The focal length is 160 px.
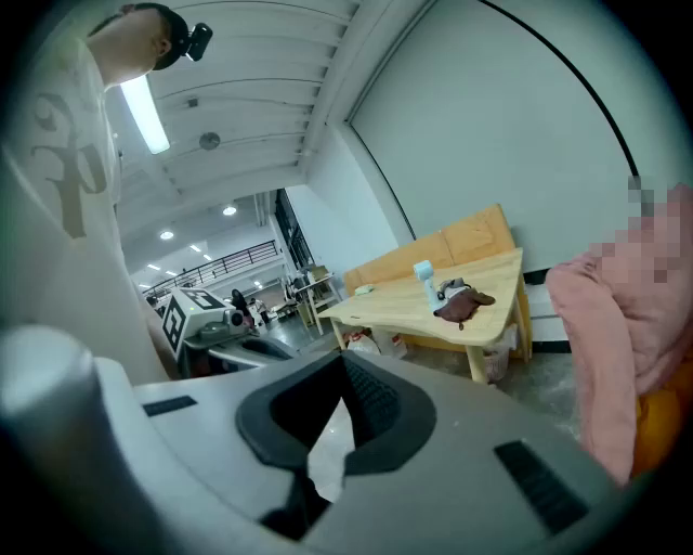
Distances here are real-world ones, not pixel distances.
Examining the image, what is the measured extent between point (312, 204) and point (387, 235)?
1721 mm

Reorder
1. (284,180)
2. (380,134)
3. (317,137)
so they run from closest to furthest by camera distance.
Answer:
(380,134) < (317,137) < (284,180)

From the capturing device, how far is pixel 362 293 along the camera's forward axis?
60.77 inches

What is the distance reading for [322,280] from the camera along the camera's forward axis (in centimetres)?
243.5

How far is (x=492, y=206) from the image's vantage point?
0.69m

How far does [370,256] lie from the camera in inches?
72.94

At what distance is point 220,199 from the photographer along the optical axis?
75.65 inches

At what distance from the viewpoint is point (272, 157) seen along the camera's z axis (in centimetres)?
199.1

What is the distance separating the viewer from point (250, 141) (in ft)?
4.98

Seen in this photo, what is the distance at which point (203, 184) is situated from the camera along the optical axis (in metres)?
1.73

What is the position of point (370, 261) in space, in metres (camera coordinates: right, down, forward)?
(0.295, -0.135, 1.804)

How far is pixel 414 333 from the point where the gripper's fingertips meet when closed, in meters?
0.55

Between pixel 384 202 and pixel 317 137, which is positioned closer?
pixel 384 202

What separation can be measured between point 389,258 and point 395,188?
2.303ft

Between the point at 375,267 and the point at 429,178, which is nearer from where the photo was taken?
the point at 429,178

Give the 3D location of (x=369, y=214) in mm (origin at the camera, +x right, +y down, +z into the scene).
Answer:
(260, -611, 1609)

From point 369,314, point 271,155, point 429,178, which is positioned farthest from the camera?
point 271,155

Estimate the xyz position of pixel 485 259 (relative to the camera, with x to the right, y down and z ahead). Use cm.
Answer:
(80.7, -8.1, 76.5)

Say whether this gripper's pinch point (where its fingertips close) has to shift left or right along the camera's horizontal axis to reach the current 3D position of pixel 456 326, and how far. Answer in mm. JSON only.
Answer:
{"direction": "right", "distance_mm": 303}

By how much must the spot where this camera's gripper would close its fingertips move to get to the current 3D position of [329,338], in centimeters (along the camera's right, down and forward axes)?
(-19.4, 83.6, 204.5)

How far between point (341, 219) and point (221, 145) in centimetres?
174.0

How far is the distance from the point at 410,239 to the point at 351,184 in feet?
2.85

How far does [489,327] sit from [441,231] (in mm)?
902

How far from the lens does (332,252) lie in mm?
2660

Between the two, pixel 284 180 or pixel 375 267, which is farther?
pixel 284 180

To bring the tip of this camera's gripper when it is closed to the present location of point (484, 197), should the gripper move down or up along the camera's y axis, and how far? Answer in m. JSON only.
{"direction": "up", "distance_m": 0.567}

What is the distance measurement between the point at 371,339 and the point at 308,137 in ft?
8.32
